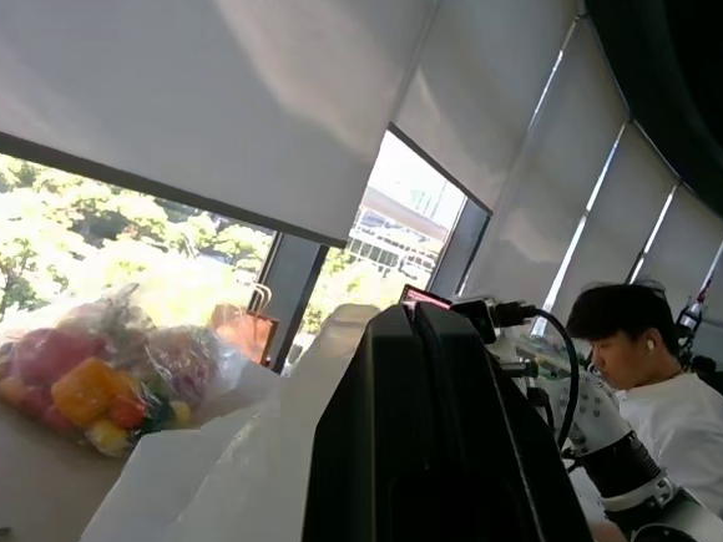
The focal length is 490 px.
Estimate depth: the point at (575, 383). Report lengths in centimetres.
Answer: 38.2
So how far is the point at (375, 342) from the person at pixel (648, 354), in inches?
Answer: 45.6
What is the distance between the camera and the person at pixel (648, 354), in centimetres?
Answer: 104.5
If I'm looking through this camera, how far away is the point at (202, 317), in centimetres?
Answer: 69.7
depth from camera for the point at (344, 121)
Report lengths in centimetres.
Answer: 134.2
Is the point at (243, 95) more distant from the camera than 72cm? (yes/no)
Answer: yes
